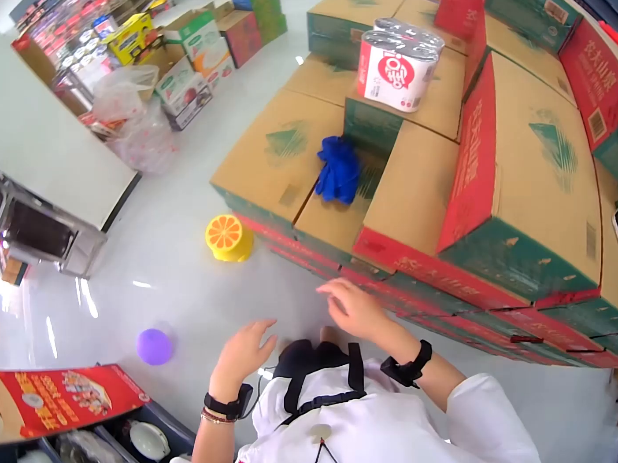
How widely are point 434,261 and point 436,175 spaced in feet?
0.54

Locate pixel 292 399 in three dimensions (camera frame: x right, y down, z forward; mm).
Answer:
(-29, 327, 456)

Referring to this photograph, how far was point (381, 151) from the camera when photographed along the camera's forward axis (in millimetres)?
649

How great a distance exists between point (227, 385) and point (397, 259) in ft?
1.31

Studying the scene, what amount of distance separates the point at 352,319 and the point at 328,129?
1.666ft

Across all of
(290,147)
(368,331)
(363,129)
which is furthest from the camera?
(290,147)

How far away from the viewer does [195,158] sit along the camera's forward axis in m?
1.93

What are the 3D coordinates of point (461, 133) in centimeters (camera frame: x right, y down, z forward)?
(32.9, -20.8, 48.7)

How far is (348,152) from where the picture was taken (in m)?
0.63

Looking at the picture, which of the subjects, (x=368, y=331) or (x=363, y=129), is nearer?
(x=368, y=331)

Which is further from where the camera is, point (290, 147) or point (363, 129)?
point (290, 147)

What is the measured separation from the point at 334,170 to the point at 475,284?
0.40m

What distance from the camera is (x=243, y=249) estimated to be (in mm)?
1427

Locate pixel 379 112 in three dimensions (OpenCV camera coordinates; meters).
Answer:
(0.160, -0.262, 0.548)

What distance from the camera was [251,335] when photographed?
0.46 m

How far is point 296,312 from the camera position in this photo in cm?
133.6

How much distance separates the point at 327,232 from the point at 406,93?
359mm

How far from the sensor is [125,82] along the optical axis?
1.29m

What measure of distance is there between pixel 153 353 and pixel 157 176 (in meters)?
1.21

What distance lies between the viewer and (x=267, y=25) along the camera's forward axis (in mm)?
1917

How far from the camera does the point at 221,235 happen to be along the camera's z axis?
1.38m

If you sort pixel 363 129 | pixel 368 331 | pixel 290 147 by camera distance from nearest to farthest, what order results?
pixel 368 331, pixel 363 129, pixel 290 147
